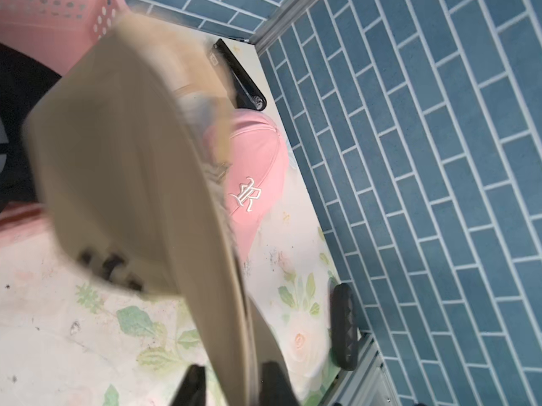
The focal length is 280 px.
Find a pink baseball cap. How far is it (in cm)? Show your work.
Position in the image: (255, 176)
Endpoints: (248, 254), (263, 112)
Size in pixels = √((263 − 248)² + (254 − 112)²) = 143 px
Physical size ≈ 22.3 cm
Depth = focal length × physical size / size in pixels = 280 × 22.3 / 143 = 43.7 cm
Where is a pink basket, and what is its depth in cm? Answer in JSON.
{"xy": [42, 4], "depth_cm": 33.3}
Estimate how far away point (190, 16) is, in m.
0.56
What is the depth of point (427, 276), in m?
0.58
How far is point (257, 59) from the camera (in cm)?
69.5
